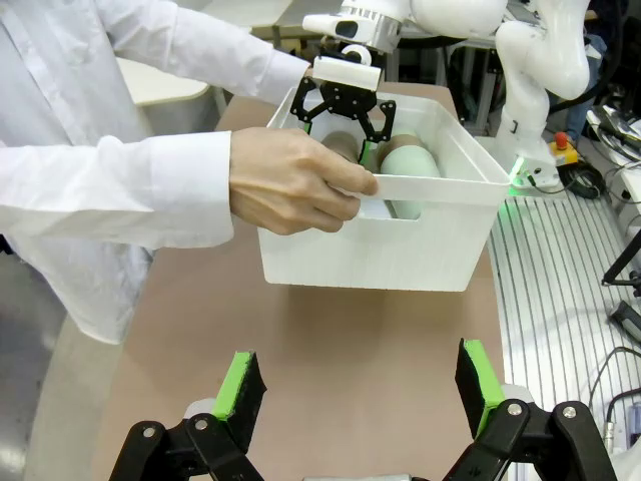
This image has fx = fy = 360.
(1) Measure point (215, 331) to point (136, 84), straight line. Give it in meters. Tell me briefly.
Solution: The actual distance between point (215, 331) and point (136, 84) is close to 1.074 metres.
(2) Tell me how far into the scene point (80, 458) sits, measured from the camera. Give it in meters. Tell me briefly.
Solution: From the lens, point (80, 458) is about 1.143 metres away.
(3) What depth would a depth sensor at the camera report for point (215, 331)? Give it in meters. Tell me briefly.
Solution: In this image, the depth of point (215, 331) is roughly 0.539 metres.
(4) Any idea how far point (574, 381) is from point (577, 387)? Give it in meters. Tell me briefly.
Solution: The distance of point (574, 381) from point (577, 387) is about 0.014 metres.
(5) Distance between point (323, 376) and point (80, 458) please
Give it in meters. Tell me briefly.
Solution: Measured in 3D, the distance from point (323, 376) to point (80, 458) is 1.448 metres.
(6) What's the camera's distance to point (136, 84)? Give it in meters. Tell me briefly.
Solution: The distance from the camera to point (136, 84) is 1.132 metres.
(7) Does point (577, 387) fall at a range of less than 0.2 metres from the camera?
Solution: nope
